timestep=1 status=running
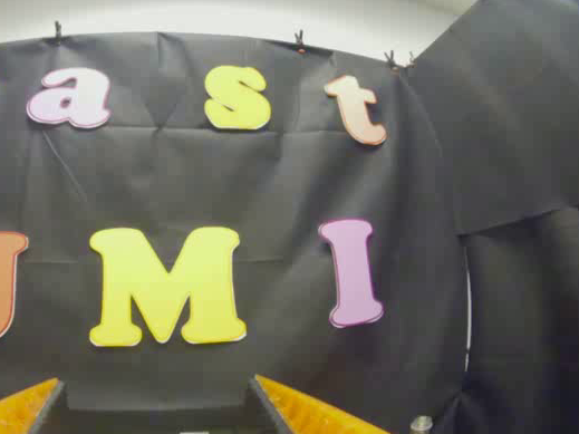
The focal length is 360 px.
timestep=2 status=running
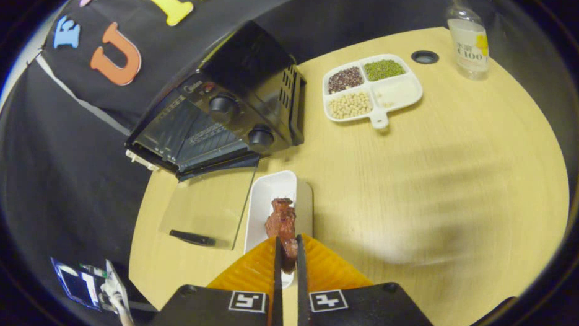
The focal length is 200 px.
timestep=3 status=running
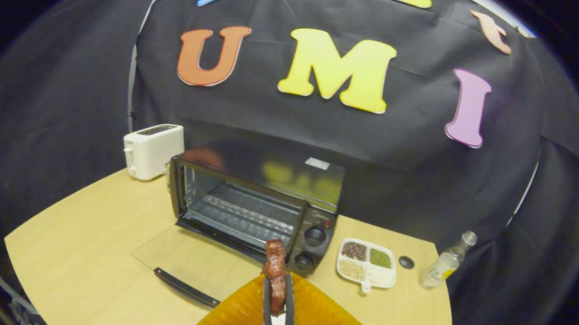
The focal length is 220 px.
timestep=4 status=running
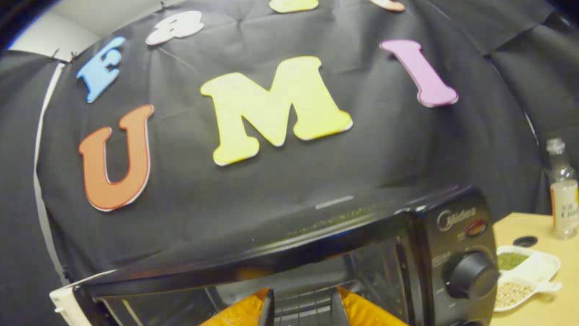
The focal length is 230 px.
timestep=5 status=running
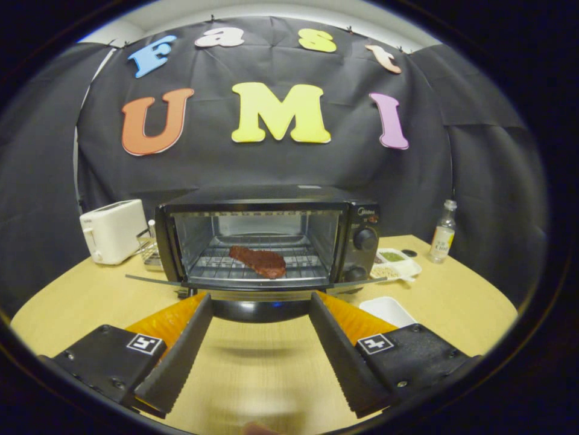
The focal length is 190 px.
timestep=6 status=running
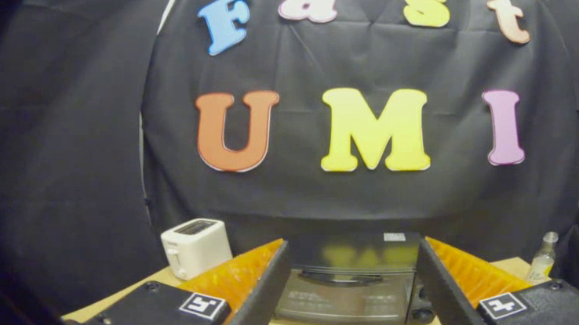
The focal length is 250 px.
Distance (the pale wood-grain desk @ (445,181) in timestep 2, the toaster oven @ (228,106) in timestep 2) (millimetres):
264
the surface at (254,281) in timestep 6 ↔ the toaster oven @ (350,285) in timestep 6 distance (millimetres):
318
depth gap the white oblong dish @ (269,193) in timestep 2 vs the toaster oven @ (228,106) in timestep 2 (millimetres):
57
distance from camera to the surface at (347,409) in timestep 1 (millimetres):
765
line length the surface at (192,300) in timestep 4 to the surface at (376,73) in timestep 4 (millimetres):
701
